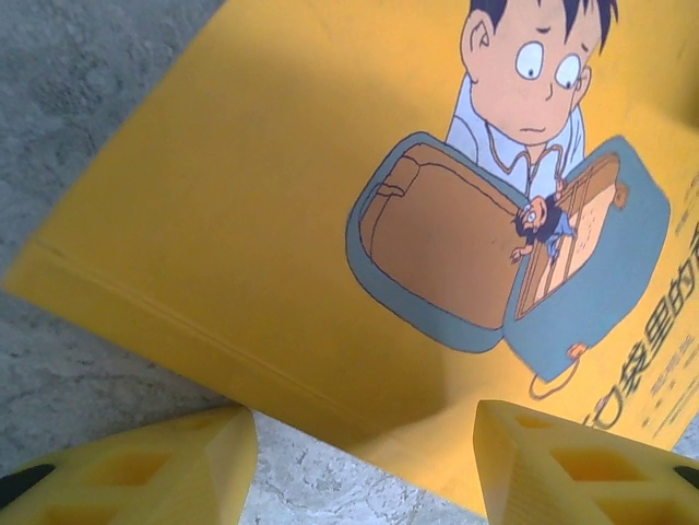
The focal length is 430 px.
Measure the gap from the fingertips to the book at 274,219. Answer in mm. about 49 millimetres
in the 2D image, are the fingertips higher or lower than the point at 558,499 higher
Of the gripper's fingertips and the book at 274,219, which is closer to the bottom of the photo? the gripper's fingertips
